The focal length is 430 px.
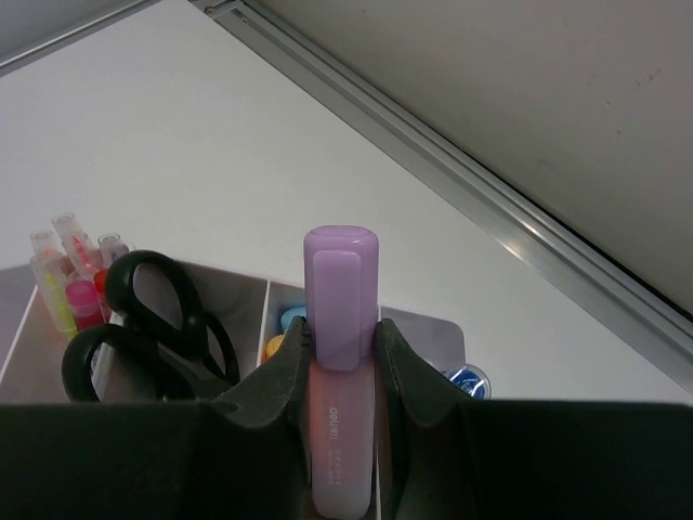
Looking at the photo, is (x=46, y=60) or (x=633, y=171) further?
(x=46, y=60)

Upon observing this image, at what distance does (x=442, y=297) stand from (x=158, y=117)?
0.935ft

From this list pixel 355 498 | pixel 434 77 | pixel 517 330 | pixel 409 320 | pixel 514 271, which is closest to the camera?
pixel 355 498

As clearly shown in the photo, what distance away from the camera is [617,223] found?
13.68 inches

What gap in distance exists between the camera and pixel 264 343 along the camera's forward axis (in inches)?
6.66

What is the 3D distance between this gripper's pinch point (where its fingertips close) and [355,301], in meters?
0.019

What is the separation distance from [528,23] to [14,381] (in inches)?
14.33

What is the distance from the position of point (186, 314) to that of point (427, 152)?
0.271 metres

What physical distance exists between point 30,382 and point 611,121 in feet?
1.226

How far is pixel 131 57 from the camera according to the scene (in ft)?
1.314

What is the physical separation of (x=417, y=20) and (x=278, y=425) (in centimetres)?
38.5

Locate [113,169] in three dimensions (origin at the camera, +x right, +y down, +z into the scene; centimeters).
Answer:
(-19.3, -7.5, 34.1)

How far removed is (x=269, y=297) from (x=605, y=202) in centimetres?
30.2

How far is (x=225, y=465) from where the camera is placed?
0.159 feet

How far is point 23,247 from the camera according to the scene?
0.307 meters

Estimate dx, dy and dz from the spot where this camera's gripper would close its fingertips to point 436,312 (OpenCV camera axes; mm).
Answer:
(61, 11, 150)

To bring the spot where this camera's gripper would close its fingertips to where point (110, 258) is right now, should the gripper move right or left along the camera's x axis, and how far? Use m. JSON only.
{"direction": "left", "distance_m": 0.091}

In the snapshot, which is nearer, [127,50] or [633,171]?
[633,171]

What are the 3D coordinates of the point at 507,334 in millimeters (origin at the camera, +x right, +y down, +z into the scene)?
(107, 49, 293)

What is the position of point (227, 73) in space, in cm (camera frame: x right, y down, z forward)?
(-11.6, -17.8, 39.6)

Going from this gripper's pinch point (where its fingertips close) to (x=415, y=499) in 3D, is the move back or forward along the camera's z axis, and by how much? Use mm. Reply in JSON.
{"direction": "back", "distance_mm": 80}

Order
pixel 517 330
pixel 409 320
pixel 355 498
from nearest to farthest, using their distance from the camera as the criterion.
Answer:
1. pixel 355 498
2. pixel 409 320
3. pixel 517 330

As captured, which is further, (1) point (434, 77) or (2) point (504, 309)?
(1) point (434, 77)

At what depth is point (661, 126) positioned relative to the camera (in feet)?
0.923

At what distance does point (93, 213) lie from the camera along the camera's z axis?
1.055ft

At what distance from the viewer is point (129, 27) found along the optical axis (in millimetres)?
420

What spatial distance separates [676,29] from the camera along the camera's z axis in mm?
245
